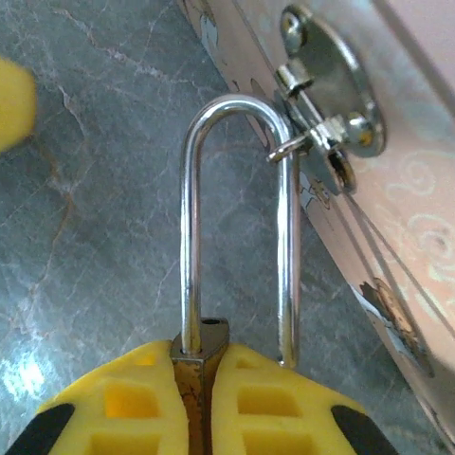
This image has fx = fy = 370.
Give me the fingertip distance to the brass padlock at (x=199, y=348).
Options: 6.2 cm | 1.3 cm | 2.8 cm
1.3 cm
